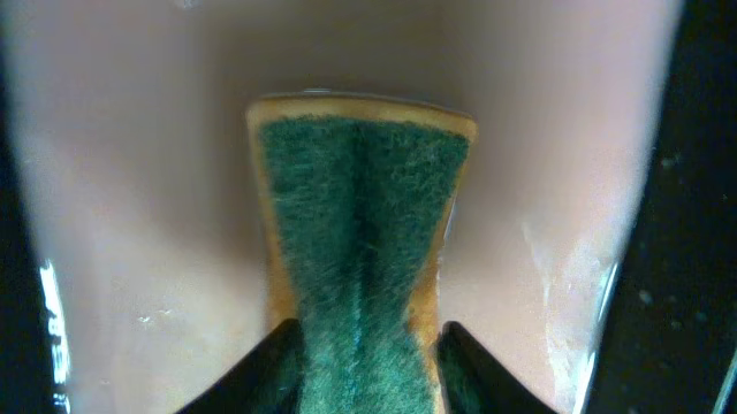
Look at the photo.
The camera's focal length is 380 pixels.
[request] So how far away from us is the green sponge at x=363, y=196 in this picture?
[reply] I'd say 3.6 in.
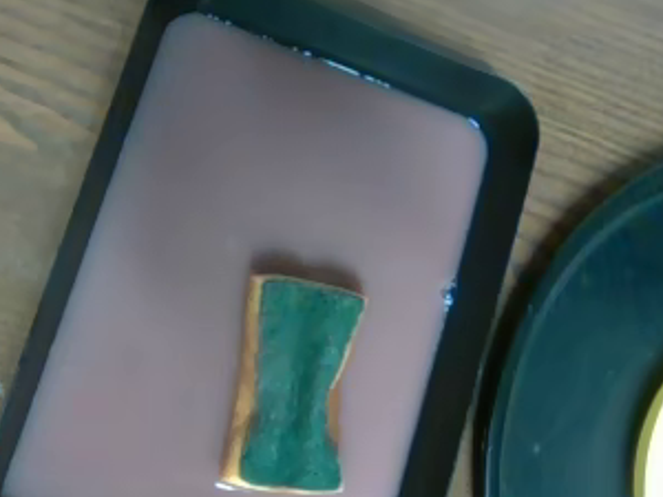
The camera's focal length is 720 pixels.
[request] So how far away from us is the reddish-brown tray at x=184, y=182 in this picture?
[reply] I'd say 12.9 in.
